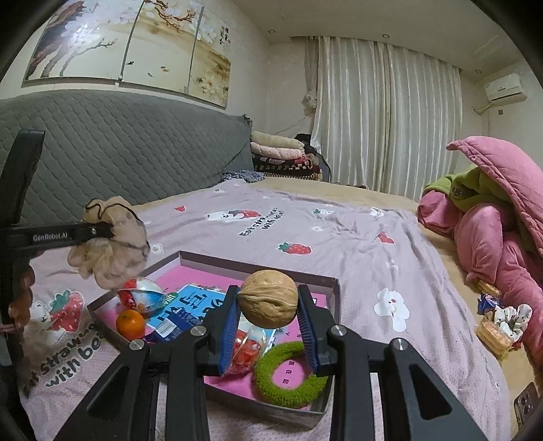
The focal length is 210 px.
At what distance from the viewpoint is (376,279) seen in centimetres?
35.8

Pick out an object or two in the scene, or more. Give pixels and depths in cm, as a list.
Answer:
- grey headboard (119, 149): 66.1 cm
- box (226, 276): 35.8 cm
- purple bedspread (356, 234): 56.7 cm
- walnut (268, 299): 9.8 cm

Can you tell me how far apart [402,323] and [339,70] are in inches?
117.99

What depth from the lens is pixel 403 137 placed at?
6.641 feet

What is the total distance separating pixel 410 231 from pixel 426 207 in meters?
0.29

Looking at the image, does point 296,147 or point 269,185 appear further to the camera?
point 296,147

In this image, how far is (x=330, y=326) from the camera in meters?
0.08

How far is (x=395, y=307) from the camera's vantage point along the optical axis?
0.28 m

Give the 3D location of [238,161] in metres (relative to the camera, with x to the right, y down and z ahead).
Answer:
(-0.259, -0.620, 1.623)

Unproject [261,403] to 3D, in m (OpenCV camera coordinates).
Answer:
(-0.006, 0.124, 0.119)

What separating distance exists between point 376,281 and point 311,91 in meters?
2.79

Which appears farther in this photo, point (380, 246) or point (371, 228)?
point (371, 228)

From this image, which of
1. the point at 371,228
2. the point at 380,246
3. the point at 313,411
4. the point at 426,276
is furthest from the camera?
the point at 371,228

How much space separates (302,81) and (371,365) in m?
3.13

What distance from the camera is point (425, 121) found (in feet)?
5.96

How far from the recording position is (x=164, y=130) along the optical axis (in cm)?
88.8

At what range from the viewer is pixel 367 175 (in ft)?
7.85

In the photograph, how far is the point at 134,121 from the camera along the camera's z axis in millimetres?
701
